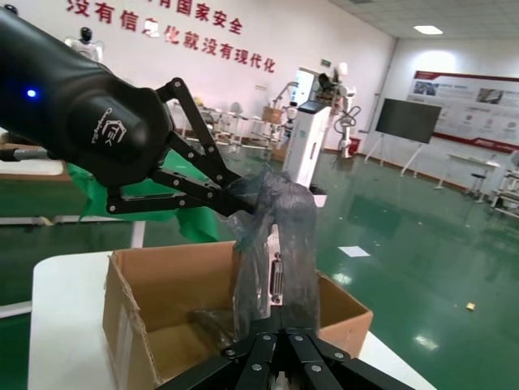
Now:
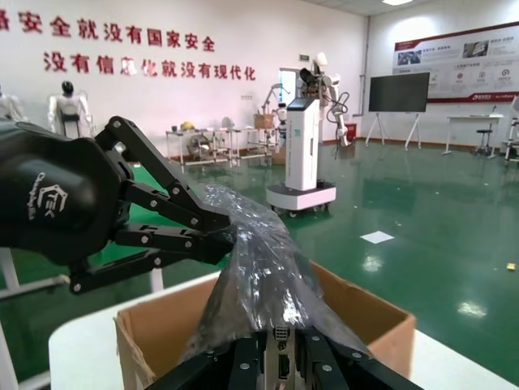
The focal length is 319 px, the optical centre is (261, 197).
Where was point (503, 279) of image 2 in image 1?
[461, 316]
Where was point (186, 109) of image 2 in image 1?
[199, 84]
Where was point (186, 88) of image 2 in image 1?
[204, 63]
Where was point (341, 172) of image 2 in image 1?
[335, 182]
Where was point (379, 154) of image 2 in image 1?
[374, 174]
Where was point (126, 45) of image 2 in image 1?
[154, 6]
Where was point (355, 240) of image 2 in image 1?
[333, 249]
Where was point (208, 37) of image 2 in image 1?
[236, 19]
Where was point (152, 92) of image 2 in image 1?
[170, 59]
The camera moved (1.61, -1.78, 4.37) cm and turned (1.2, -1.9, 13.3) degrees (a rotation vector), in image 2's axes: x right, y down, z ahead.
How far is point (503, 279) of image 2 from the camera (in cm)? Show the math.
Match in image 1: (461, 316)
Lens distortion: small
With the camera's turn undone = (461, 316) rotated by (-1.2, 1.9, -13.3) degrees = (501, 274)
Shift in y = 274 - 279 = -5 px, too small to triangulate
Depth by eye ~ 208.6 cm
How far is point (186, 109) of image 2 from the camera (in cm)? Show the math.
Match in image 1: (199, 84)
Lens distortion: small
With the camera's turn undone = (199, 84) rotated by (-1.2, 1.9, -13.3) degrees = (187, 108)
Shift in x = 187 - 186 = 1 px, too small to triangulate
Depth by eye ~ 543.3 cm
